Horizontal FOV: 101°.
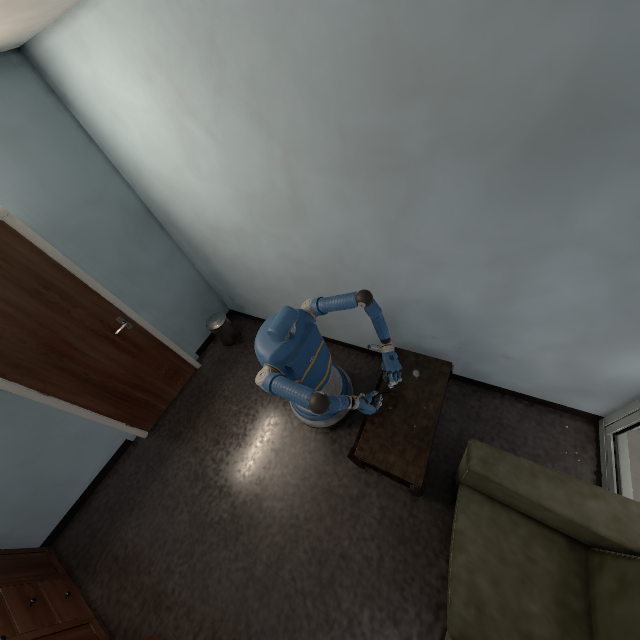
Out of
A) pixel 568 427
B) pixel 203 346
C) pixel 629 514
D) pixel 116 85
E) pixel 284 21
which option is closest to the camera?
pixel 284 21

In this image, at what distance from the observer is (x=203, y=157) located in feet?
5.310

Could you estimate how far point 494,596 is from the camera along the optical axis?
1.271 meters

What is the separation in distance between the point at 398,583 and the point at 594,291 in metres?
1.983

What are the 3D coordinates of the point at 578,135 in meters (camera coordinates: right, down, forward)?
(0.820, -0.585, 0.835)

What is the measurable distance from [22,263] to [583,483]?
11.190 feet

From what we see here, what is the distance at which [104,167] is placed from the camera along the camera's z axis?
206.2 cm

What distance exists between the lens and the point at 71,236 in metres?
1.985

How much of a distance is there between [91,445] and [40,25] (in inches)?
115.87

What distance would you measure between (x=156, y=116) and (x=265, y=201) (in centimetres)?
75.8

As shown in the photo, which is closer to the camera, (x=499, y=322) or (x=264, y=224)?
(x=499, y=322)

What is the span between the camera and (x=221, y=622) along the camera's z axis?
5.716 ft

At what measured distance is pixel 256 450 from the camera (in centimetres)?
237.0

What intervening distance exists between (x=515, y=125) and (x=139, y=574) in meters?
3.500

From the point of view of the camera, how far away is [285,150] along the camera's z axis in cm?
133.3

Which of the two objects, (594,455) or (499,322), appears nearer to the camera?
(499,322)

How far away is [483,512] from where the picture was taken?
1464 millimetres

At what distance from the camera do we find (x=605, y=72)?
0.720 meters

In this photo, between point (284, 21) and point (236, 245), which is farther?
point (236, 245)

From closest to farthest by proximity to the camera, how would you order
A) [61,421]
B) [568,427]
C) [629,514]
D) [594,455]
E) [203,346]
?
[629,514]
[594,455]
[568,427]
[61,421]
[203,346]

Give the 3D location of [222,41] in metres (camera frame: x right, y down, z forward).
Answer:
(-0.400, -1.141, 1.079)

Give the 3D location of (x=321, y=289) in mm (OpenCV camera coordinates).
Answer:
(12, -251, 2164)

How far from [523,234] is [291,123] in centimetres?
114.6
